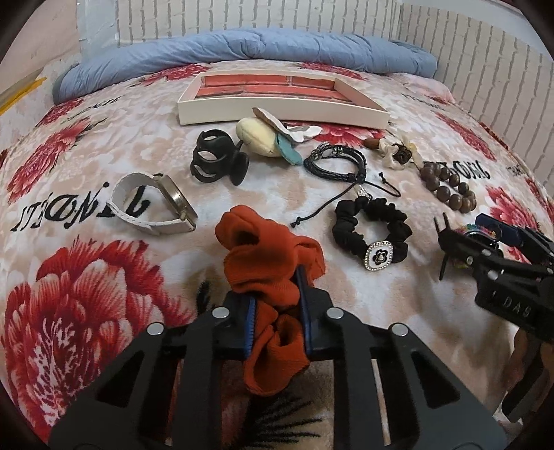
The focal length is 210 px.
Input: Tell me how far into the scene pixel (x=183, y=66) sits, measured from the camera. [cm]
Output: 59.5
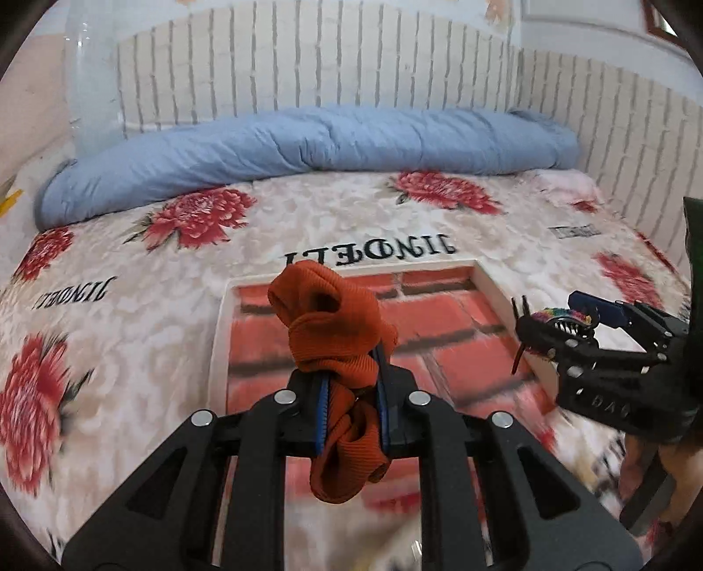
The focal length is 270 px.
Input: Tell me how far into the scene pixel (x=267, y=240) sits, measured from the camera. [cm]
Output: 41.6
